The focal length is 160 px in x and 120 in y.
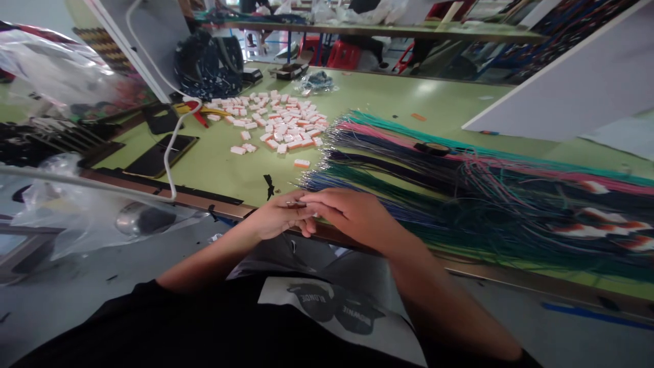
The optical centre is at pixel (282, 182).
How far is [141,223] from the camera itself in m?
0.475

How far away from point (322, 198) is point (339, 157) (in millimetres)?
222

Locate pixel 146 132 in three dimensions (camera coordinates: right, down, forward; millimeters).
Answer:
(-345, -167, 409)

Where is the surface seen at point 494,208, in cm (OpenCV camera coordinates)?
(33.6, 5.3, 25.6)

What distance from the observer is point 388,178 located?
12.96 inches

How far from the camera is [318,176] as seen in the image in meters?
0.327

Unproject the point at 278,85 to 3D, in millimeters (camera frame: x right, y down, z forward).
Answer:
(-16, -502, 631)

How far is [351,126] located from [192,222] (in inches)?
25.31

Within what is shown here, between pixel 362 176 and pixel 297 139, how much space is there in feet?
0.613

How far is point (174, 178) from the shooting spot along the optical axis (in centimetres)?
33.1

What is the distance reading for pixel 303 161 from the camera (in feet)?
1.149

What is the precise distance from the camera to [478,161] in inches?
11.91

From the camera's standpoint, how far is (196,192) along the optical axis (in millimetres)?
313

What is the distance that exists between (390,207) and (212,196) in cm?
32.9

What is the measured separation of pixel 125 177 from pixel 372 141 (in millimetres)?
551

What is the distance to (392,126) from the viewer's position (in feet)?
1.435

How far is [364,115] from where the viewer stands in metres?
0.474

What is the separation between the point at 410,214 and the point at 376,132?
279mm
